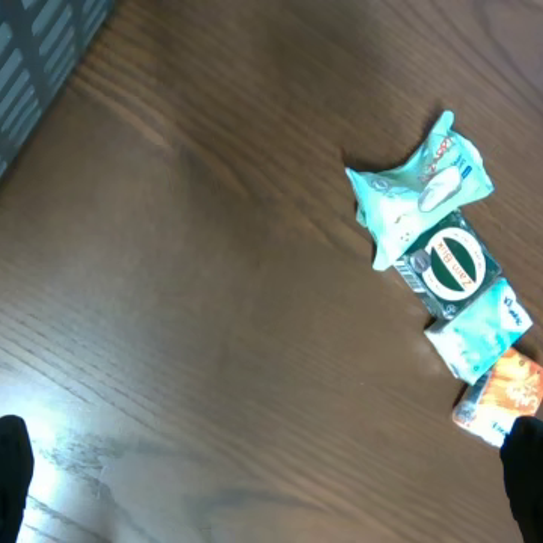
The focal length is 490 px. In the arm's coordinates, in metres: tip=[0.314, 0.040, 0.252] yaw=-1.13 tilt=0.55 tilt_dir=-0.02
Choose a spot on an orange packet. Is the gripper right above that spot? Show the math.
Orange packet: pixel (506, 394)
Where the gripper would land: (163, 330)
Error right in the picture: about 0.262 m
Error up in the picture: about -0.049 m
Picture right, in the arm's axes = (cos(yaw), sin(yaw)) = (cos(-1.13), sin(-1.13)) = (0.427, -0.904)
Picture up, in the arm's axes = (-sin(yaw), cos(yaw)) = (0.904, 0.427)
Move = error right * picture right + error up * picture up = 0.262 * (0.427, -0.904) + (-0.049) * (0.904, 0.427) = (0.068, -0.258) m
Goal = tip + move = (0.314, 0.040) + (0.068, -0.258) = (0.382, -0.218) m
Distance to move = sqrt(0.068^2 + (-0.258)^2) = 0.267 m
Lined up (within 0.02 m)? 0.267 >= 0.02, so no
